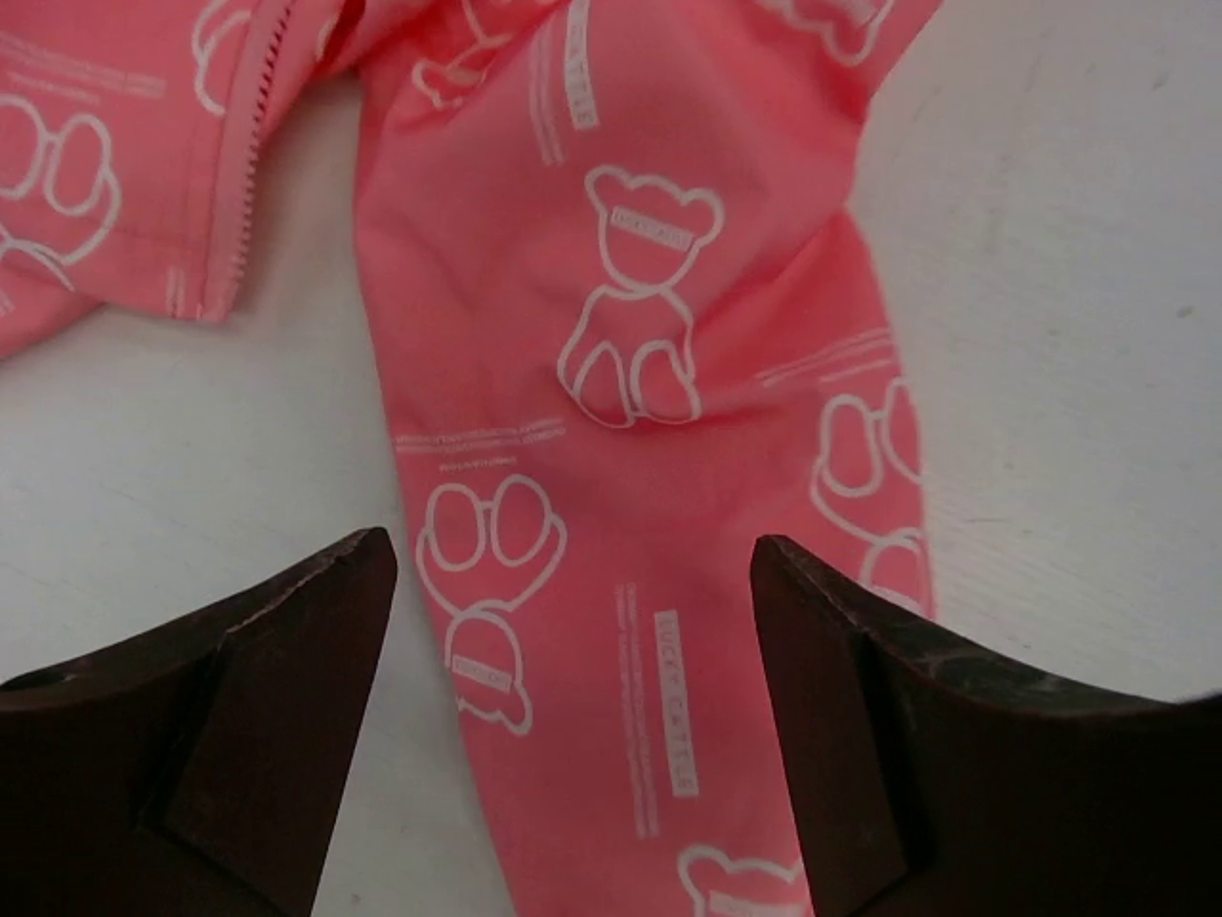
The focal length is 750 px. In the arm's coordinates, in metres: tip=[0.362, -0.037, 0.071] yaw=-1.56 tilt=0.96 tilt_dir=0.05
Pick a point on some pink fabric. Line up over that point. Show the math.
Pink fabric: pixel (638, 358)
Going straight down, the gripper lands at: (582, 545)
Error right in the image ≈ 0.014 m
Error up in the image ≈ 0.044 m
Image right, in the arm's axes = (cos(yaw), sin(yaw)) = (cos(-1.56), sin(-1.56)) = (0.011, -1.000)
Image up, in the arm's axes = (-sin(yaw), cos(yaw)) = (1.000, 0.011)
Move = error right × image right + error up × image up = 0.014 × (0.011, -1.000) + 0.044 × (1.000, 0.011) = (0.044, -0.014) m
New position = tip + move = (0.362, -0.037) + (0.044, -0.014) = (0.406, -0.051) m
Distance to move = √(0.044² + (-0.014)²) = 0.046 m
Already lined up (within 0.02 m)? 0.046 ≥ 0.02, so no
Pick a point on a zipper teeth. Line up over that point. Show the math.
Zipper teeth: pixel (243, 234)
Going straight down, the gripper lands at: (582, 545)
Error right in the image ≈ -0.089 m
Error up in the image ≈ 0.080 m
Image right, in the arm's axes = (cos(yaw), sin(yaw)) = (cos(-1.56), sin(-1.56)) = (0.011, -1.000)
Image up, in the arm's axes = (-sin(yaw), cos(yaw)) = (1.000, 0.011)
Move = error right × image right + error up × image up = -0.089 × (0.011, -1.000) + 0.080 × (1.000, 0.011) = (0.079, 0.090) m
New position = tip + move = (0.362, -0.037) + (0.079, 0.090) = (0.441, 0.053) m
Distance to move = √(0.079² + 0.090²) = 0.120 m
Already lined up (within 0.02 m)? 0.120 ≥ 0.02, so no
